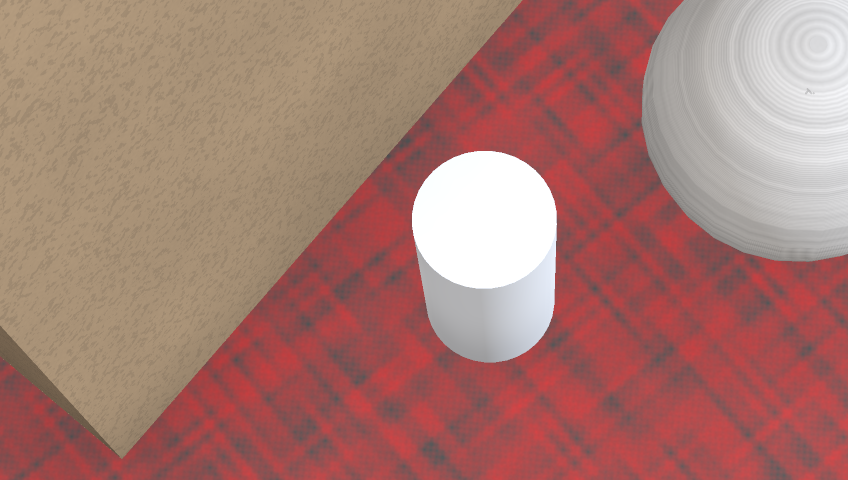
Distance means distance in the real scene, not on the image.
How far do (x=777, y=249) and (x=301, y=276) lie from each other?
118 mm

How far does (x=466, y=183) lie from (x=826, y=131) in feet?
0.26

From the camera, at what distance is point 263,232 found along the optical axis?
49.1cm

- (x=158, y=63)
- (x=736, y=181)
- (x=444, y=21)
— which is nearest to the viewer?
(x=158, y=63)

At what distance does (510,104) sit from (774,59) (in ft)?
0.30

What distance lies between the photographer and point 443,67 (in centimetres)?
52.4

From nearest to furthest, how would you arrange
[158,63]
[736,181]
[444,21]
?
[158,63] → [736,181] → [444,21]

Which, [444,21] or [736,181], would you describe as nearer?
[736,181]

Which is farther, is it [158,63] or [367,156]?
[367,156]

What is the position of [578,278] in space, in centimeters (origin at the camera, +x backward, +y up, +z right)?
(-52.1, -0.9, 3.8)

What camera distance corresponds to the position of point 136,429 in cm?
50.7

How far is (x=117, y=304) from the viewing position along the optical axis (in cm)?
44.1

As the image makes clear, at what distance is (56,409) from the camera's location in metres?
0.52

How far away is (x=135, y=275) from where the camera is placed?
0.44 m

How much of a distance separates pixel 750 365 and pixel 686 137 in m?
0.07

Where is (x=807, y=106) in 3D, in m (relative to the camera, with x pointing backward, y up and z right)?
(-0.457, 0.029, 0.082)

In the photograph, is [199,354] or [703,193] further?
[199,354]

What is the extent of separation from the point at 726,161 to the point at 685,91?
1.8 cm

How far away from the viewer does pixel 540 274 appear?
464mm

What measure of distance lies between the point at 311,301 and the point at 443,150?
0.05 metres

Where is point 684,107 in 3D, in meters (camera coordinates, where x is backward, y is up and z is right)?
(-0.471, 0.029, 0.057)

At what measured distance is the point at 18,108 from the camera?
1.128 feet

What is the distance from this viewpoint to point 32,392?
51.9 cm
